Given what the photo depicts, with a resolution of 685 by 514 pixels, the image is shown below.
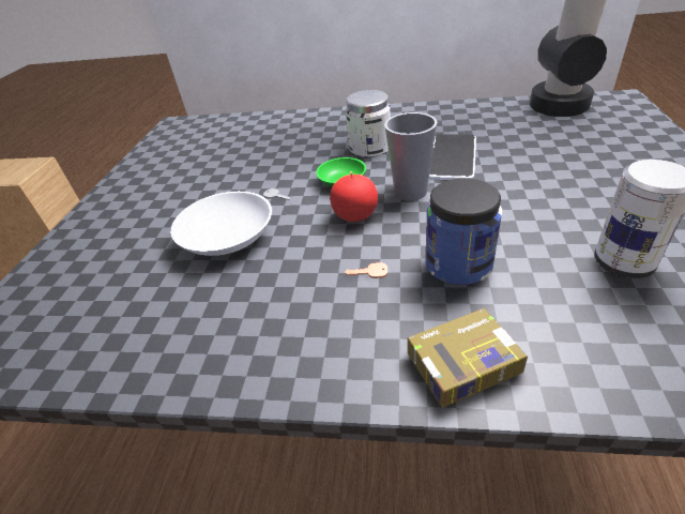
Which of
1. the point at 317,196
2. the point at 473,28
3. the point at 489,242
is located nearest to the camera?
the point at 489,242

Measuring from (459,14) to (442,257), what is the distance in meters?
0.719

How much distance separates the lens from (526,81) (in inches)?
40.95

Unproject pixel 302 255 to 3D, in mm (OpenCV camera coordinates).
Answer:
(-55, -2, 600)

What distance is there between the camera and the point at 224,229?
659mm

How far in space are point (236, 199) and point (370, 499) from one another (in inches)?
36.42

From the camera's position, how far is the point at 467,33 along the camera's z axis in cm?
98.6

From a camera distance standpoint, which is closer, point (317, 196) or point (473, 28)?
point (317, 196)

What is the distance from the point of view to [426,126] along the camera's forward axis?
64.3 cm

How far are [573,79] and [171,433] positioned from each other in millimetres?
1433

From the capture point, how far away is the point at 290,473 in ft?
4.103

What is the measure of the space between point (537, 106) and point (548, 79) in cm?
5.1

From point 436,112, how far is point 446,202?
0.502 metres

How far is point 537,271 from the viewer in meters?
0.531

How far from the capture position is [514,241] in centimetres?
57.7

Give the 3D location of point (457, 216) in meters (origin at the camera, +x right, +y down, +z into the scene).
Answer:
(0.122, -0.043, 0.462)

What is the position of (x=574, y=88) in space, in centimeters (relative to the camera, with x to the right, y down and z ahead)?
(43.6, -31.7, 82.1)

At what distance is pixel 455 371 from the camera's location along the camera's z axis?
406 millimetres

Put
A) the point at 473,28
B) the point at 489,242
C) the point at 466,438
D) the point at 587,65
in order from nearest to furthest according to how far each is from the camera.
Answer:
the point at 466,438, the point at 489,242, the point at 587,65, the point at 473,28

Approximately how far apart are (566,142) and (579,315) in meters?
0.411

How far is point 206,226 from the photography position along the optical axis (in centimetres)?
66.6
